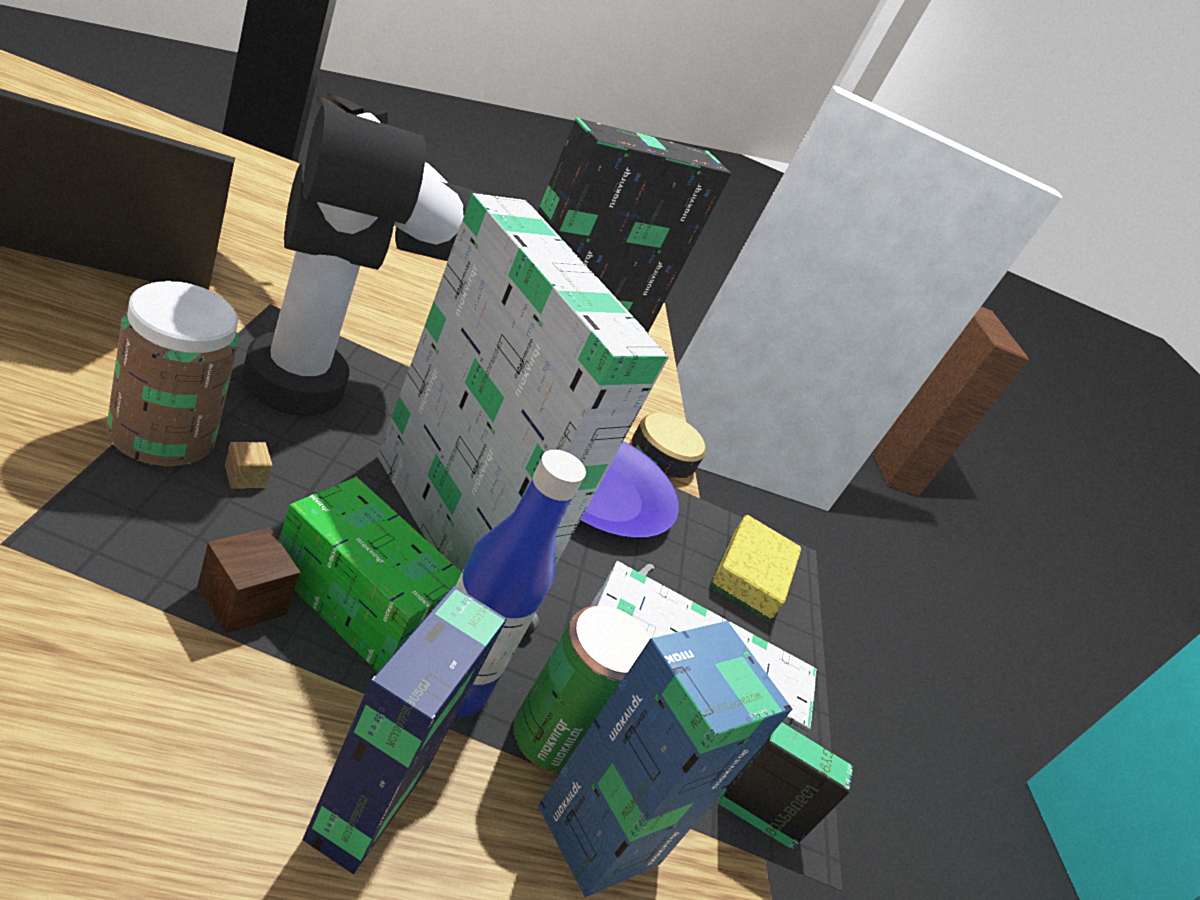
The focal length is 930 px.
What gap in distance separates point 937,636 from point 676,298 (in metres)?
1.501

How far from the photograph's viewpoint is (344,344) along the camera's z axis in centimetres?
101.0

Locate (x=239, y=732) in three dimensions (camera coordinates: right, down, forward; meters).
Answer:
(-0.241, 0.189, 0.619)

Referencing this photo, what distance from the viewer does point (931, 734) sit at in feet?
6.601

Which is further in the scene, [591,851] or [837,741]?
[837,741]

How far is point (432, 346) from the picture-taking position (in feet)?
2.618

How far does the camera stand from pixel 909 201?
6.660 ft

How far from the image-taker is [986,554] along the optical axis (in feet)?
9.024

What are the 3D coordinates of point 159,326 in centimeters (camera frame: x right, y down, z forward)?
(-33.0, -9.2, 69.3)

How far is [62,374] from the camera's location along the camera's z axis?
0.804m

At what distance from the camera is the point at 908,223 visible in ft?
6.760

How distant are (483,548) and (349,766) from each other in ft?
0.539

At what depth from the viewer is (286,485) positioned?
2.661 feet

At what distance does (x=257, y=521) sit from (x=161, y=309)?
0.184m

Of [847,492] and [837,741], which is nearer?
[837,741]

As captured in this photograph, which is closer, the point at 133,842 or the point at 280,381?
the point at 133,842

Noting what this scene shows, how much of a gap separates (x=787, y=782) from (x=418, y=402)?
0.439 m
